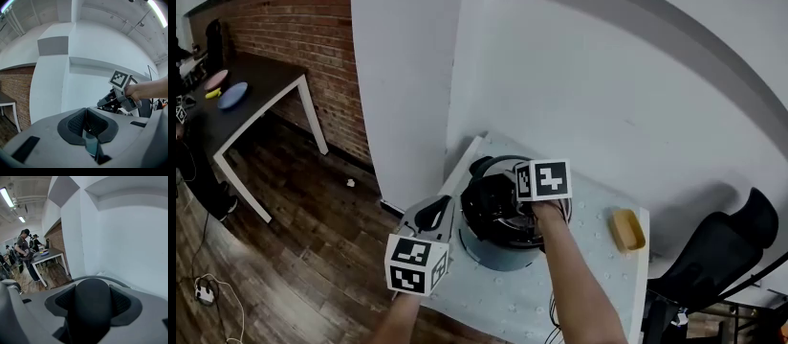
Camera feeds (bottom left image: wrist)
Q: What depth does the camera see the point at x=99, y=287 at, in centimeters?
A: 9.6 cm.
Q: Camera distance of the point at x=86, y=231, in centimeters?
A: 37.1 cm.
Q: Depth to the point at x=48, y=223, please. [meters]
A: 1.334 m.
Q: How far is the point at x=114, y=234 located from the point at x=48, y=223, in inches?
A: 71.1 in.
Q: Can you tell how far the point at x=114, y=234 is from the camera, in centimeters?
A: 36.4 cm.
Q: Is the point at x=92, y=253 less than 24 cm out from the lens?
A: No.
